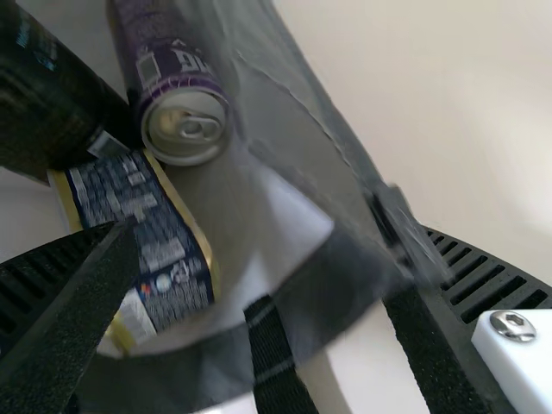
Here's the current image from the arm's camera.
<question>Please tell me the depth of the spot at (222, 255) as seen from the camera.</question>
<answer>179 mm</answer>
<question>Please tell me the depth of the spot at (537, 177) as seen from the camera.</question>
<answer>136 mm</answer>
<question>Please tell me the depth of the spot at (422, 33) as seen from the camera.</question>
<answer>184 mm</answer>
